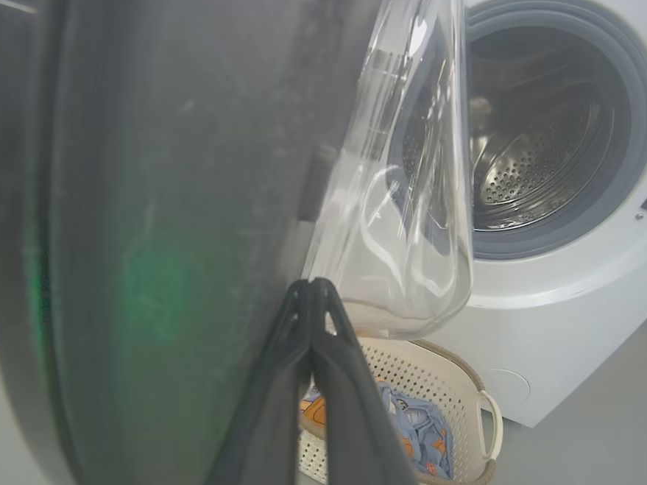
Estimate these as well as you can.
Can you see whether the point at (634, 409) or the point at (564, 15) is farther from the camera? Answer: The point at (634, 409).
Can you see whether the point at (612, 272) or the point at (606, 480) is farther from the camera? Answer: The point at (606, 480).
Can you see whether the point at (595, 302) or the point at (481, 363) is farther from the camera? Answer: The point at (481, 363).
